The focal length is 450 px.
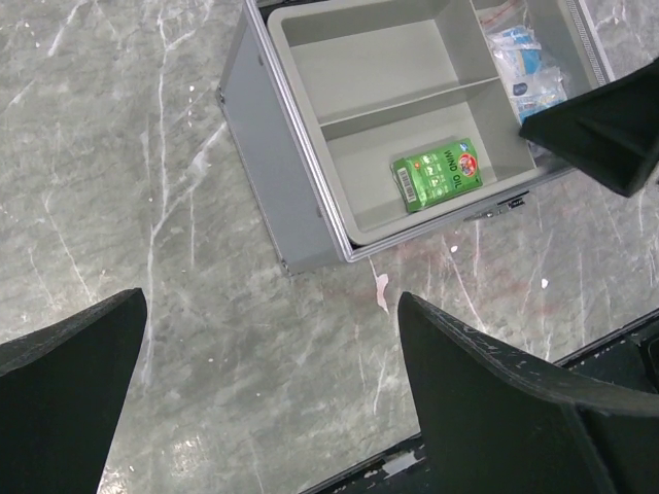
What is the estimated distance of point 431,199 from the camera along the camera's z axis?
29.0cm

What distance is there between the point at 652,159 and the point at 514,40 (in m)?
0.155

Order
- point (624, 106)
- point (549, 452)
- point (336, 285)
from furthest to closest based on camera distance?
point (336, 285), point (624, 106), point (549, 452)

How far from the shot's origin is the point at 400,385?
0.375 meters

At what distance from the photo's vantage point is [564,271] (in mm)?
461

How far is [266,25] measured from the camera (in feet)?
0.807

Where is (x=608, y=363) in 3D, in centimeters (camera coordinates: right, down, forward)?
(27.5, 11.6, 46.3)

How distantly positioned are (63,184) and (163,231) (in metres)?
0.075

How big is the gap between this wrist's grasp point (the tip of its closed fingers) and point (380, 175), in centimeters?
17.3

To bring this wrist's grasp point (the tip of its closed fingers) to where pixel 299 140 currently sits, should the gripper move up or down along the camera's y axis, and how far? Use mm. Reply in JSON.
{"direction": "up", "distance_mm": 76}

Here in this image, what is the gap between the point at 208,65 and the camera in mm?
348

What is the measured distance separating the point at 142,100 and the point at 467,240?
0.303m

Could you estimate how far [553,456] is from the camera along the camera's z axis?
0.066m

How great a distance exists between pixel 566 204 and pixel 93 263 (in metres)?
0.446

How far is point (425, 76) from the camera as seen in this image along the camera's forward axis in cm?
32.4

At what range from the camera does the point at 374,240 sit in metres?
0.254

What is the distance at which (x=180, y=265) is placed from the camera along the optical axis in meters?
0.319

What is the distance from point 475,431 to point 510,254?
37.4 centimetres

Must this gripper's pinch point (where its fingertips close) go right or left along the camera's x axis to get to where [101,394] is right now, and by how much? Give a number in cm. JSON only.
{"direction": "left", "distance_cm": 4.0}

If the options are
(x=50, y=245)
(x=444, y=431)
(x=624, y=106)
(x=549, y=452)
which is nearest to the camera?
(x=549, y=452)

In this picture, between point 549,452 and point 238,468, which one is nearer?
point 549,452

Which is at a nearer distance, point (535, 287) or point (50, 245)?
point (50, 245)

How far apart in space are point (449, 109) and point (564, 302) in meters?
0.246

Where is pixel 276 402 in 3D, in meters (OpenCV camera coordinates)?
(-0.041, 0.118, 0.333)

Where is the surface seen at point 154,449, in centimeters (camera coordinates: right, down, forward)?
(-12.1, 14.1, 29.7)

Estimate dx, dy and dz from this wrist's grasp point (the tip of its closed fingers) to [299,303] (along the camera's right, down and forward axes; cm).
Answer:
(-0.4, 2.6, 20.2)

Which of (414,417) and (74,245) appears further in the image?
(414,417)
